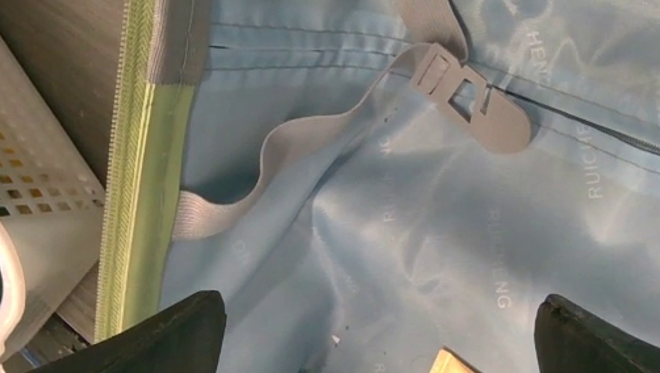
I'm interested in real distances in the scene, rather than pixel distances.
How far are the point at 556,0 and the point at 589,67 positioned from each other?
29mm

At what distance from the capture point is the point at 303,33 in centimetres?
23.9

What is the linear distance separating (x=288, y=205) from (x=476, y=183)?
8.7cm

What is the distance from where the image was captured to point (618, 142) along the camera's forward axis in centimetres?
22.2

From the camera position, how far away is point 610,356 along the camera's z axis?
0.305ft

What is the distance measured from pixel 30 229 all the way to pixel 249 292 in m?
0.130

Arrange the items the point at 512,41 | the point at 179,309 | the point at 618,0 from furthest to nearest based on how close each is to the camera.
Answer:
the point at 512,41
the point at 618,0
the point at 179,309

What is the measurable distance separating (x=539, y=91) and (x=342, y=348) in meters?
0.178

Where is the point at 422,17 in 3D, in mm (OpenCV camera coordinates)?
(40, -71, 245)

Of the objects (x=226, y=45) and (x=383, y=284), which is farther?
(x=383, y=284)

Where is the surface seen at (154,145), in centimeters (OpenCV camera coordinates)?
(-6.0, -1.4, 20.5)

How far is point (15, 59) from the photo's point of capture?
417 mm

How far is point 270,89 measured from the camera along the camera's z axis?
23.9 cm

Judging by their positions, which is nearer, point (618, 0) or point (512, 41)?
point (618, 0)

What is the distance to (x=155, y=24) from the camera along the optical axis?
18.7 centimetres

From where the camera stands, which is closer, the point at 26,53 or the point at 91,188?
the point at 91,188

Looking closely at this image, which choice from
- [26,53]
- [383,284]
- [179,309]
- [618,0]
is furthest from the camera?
[26,53]

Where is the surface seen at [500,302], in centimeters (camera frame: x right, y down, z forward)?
(7.5, 5.1, 24.2)

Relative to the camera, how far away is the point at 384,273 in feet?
0.896

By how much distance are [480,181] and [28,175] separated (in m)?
0.262

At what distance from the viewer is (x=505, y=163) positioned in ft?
0.822

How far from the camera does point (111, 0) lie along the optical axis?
37.2cm

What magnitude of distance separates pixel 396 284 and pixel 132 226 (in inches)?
4.87
